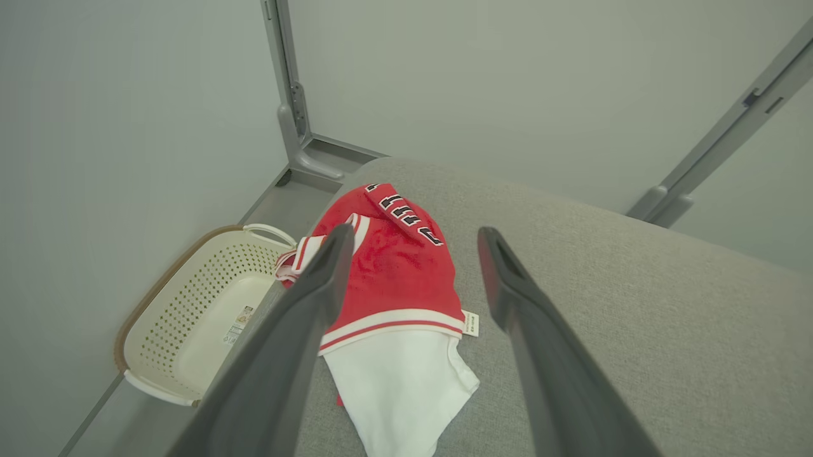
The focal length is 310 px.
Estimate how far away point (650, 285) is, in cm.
37.2
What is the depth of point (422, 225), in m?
0.317
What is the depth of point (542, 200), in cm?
46.5
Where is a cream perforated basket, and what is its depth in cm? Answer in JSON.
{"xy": [190, 317], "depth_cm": 60.9}
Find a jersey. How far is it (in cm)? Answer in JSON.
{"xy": [394, 304], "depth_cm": 28.1}
